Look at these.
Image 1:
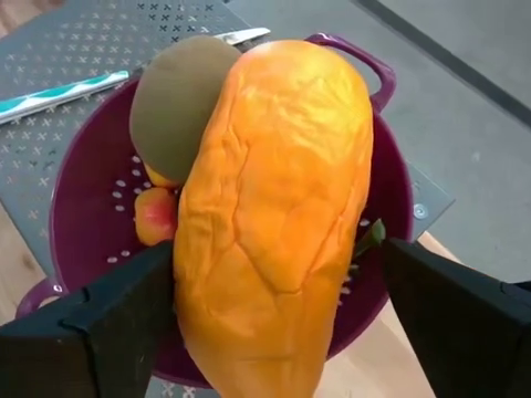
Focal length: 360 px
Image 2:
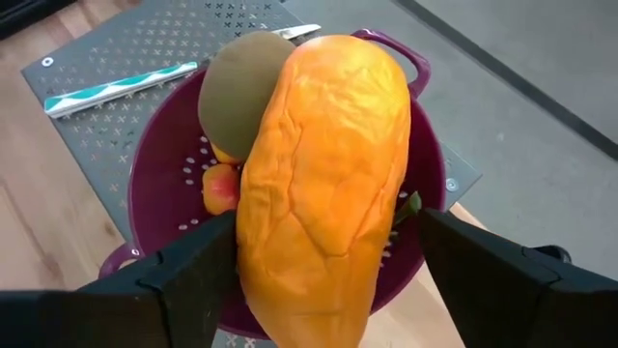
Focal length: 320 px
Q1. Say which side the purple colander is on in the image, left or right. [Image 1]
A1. left

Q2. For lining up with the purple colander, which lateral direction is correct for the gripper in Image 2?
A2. left

